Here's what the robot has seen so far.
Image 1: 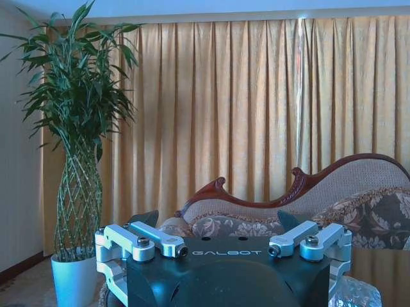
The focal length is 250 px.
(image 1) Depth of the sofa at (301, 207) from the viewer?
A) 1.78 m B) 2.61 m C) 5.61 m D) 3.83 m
A) 1.78 m
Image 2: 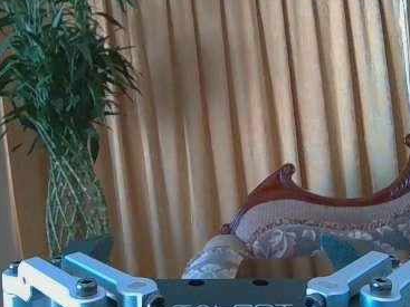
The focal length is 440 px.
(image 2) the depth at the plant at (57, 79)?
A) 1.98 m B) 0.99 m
A) 1.98 m
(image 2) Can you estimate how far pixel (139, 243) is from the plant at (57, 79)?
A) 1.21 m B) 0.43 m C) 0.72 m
A) 1.21 m
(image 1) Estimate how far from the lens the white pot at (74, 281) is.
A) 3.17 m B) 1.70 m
B) 1.70 m
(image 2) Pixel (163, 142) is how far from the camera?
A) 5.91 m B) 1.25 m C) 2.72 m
C) 2.72 m
